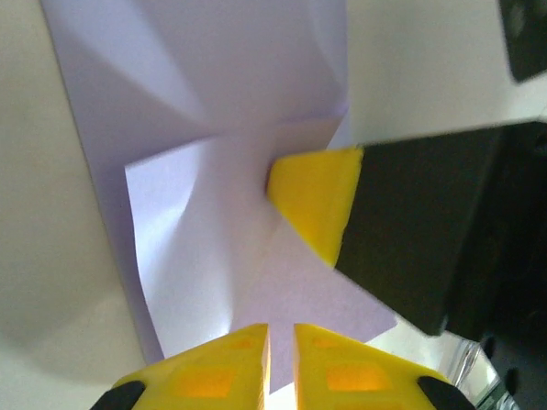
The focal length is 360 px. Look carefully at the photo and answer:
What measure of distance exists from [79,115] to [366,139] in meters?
0.113

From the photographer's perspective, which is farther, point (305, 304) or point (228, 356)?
point (305, 304)

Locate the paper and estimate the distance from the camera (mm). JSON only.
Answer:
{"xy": [210, 217], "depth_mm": 119}

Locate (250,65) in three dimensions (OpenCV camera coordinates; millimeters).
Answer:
(-7, -44, 114)

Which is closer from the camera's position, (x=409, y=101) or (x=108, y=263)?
(x=108, y=263)

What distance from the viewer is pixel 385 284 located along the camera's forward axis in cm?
9.7

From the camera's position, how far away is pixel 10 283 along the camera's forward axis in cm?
8.7

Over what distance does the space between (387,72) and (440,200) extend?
0.088 meters

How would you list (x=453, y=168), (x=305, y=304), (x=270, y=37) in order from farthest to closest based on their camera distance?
(x=305, y=304) > (x=270, y=37) > (x=453, y=168)

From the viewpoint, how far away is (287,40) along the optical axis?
12.1cm

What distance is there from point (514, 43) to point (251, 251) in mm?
115

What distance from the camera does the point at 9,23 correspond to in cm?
7.6

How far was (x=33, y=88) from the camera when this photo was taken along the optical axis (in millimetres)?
81

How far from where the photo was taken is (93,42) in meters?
0.086

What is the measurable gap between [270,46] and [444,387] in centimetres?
10.5

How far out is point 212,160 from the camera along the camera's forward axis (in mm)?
114

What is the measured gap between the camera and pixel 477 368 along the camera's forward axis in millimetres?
341

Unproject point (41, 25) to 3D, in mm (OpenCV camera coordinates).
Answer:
(-51, -40, 80)
